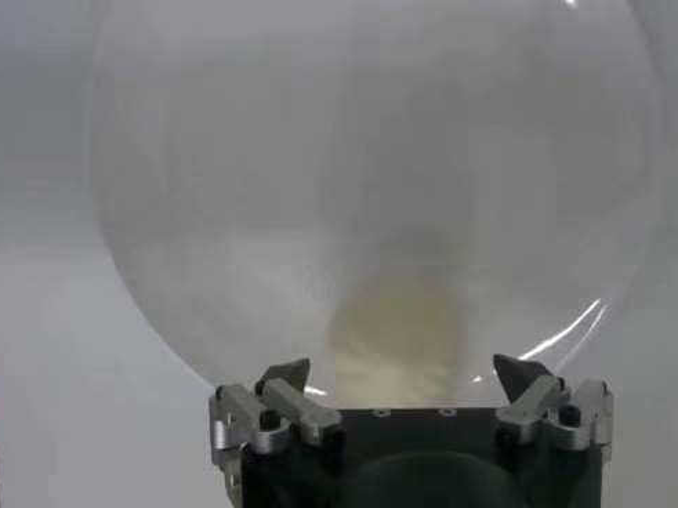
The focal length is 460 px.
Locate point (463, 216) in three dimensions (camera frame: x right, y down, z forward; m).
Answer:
(0.075, -0.023, 0.268)

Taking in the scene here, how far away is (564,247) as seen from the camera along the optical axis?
0.267 m

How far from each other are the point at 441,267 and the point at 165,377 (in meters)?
0.184

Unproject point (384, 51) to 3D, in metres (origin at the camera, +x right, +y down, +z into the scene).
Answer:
(0.026, -0.114, 0.256)

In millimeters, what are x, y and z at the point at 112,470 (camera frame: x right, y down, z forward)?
(-144, 138, 301)

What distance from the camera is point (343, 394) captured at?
0.287m

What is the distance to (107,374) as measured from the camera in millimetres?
292

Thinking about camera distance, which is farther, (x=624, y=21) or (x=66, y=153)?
(x=66, y=153)

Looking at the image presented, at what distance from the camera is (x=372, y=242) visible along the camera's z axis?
0.274m

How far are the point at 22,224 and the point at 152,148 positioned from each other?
0.094 m

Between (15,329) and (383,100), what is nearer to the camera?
(383,100)

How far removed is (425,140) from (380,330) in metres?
0.118

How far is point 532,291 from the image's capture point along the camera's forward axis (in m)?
0.272

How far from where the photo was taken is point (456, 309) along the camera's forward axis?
277 millimetres

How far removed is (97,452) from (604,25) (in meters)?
0.395

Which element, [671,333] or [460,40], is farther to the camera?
[671,333]

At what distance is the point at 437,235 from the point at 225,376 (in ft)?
0.497

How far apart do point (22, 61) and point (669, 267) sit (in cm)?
40.1

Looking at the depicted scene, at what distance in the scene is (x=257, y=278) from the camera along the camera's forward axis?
278 mm

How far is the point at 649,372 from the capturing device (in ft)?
0.922

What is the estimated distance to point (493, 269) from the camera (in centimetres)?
27.2
